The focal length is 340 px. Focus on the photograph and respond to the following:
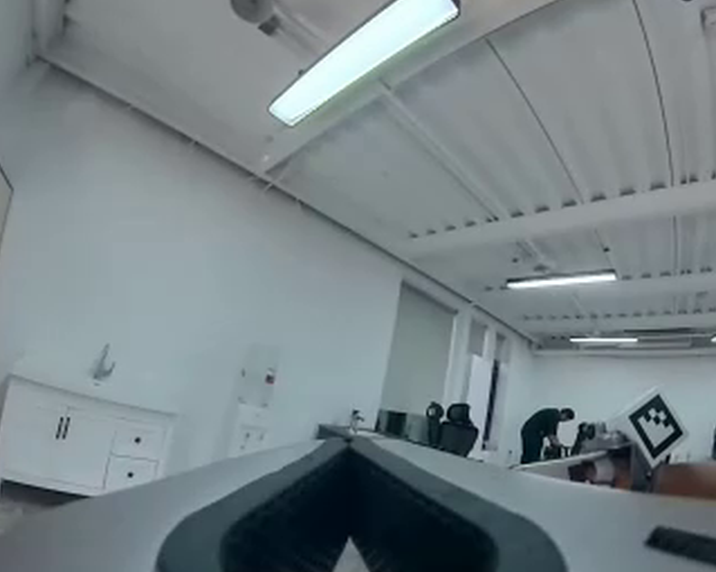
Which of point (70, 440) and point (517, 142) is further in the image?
point (517, 142)

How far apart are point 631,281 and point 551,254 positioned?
121.5 cm

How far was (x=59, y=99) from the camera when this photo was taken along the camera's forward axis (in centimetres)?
176.7

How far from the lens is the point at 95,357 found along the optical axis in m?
1.939

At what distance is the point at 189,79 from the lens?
80.38 inches

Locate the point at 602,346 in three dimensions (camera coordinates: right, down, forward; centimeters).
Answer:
(382.5, 95.5, 461.3)

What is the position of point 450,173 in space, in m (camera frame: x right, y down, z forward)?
(0.742, -0.899, 2.580)

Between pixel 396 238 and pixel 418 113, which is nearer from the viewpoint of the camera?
pixel 418 113

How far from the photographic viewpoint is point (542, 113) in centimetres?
178.2

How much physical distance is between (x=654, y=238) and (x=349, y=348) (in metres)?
3.237

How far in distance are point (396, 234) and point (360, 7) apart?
2.557m

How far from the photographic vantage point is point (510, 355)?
16.863 feet

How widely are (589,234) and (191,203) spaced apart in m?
3.579

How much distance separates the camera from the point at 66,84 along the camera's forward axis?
1.790m

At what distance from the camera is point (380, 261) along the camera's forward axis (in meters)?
3.919

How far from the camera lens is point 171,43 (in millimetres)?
1729

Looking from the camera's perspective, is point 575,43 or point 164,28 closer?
point 575,43
